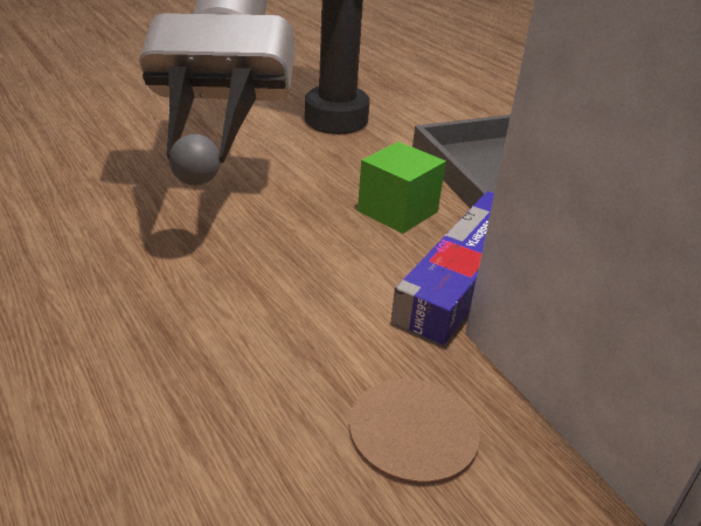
Input: is the cube located at [400, 186] further away than 30 cm from cam
Output: Yes
Input: is the ball located at [194, 159] further away than 40 cm from cam
Output: Yes
Input: is the point at [203, 338] further away than 70 cm from cam
Output: No
Input: is the coaster located at [414, 431] further away than 22 cm from cam
Output: Yes
Input: is the box located at [444, 278] further away than 20 cm from cam
Output: Yes
Input: is the point at [519, 276] further away than 74 cm from cam
Output: No
